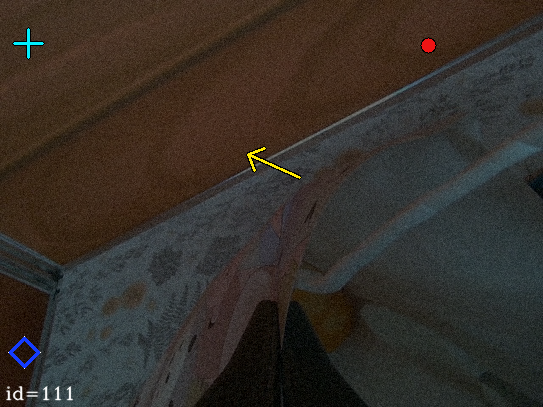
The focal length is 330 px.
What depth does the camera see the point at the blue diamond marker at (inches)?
It's 20 inches away.
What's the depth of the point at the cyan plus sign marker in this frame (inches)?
14 inches, roughly.
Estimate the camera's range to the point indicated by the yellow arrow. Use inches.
About 21 inches from the camera.
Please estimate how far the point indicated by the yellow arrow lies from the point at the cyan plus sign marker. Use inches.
Close to 12 inches.
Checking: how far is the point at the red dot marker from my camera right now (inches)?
19 inches or so.
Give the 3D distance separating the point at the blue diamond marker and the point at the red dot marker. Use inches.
Around 31 inches.
